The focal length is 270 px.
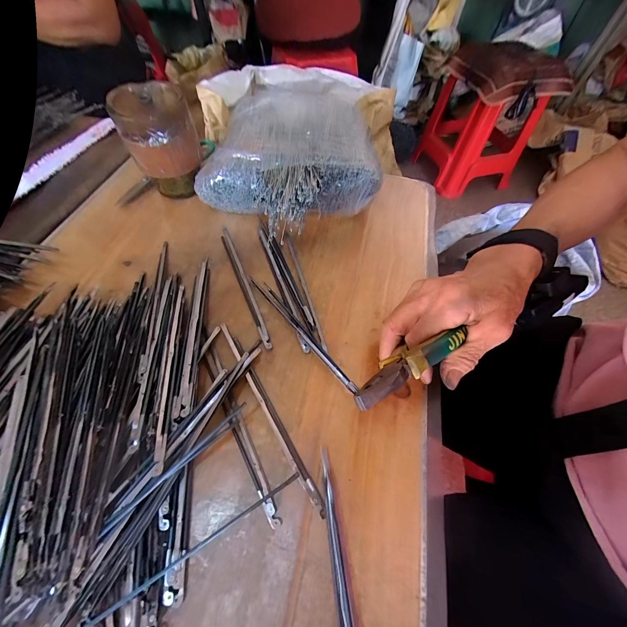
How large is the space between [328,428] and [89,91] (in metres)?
0.98

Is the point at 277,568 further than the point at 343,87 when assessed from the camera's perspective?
No

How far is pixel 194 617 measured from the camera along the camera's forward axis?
17.6 centimetres

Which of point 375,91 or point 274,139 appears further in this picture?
point 375,91

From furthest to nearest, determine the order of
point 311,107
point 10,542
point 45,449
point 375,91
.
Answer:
point 375,91 > point 311,107 > point 45,449 > point 10,542

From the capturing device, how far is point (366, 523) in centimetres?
20.5

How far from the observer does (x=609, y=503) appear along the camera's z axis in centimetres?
21.8

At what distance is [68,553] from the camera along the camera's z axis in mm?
161

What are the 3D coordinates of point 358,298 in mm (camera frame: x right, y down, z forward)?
(51, -17, 311)

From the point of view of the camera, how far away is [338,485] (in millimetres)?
216

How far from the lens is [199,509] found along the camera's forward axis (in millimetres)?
205

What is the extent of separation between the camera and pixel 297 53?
1130mm

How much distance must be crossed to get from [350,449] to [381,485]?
0.115 feet

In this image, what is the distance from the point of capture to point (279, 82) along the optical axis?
20.30 inches

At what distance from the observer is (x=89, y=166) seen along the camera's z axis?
421 mm

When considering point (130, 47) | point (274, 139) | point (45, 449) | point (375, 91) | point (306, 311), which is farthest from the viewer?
point (130, 47)

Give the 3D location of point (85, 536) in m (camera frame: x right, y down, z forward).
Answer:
(-0.138, 0.134, 0.165)

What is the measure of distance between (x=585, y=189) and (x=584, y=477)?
26.4cm

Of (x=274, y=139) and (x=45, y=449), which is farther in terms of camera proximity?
(x=274, y=139)

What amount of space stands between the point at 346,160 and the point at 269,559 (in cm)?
38.0

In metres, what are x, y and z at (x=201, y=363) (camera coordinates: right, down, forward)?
(-0.107, 0.048, 0.262)

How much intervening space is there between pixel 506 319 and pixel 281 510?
8.75 inches

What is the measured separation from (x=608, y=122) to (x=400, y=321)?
2.38 meters
